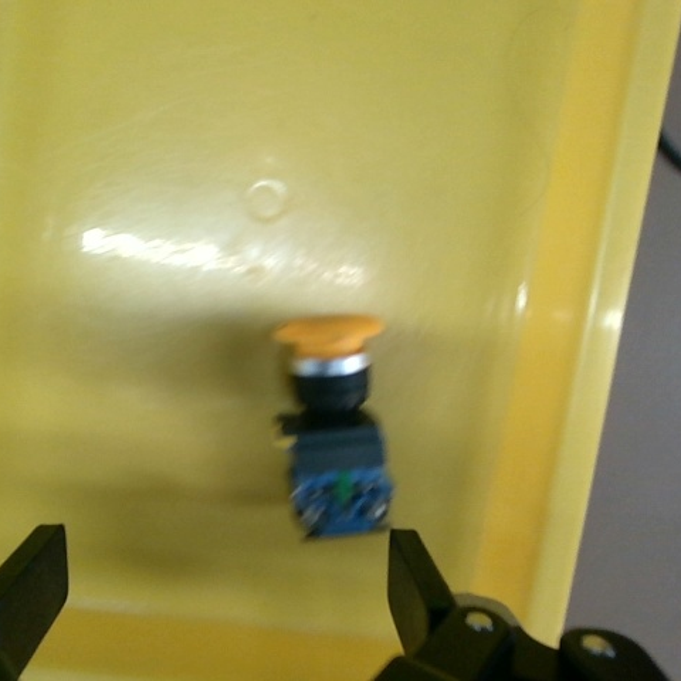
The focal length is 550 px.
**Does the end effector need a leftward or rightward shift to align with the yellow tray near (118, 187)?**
For the yellow tray near (118, 187), it's left.

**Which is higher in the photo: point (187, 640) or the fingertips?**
The fingertips are higher in the photo.

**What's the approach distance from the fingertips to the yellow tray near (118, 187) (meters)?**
I'd say 0.059 meters.

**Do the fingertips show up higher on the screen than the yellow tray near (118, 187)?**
No.

